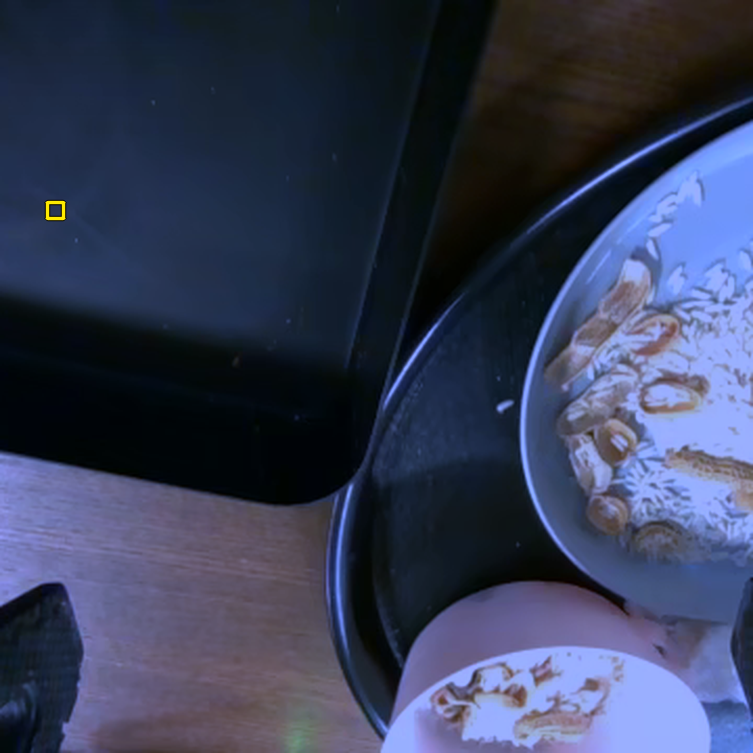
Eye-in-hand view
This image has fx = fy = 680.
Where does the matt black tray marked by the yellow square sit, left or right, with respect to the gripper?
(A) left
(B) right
A
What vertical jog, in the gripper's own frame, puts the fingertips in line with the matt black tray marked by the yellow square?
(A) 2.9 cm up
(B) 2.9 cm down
A
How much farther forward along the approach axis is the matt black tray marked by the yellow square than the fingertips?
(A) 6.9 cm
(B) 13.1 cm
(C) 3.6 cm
B
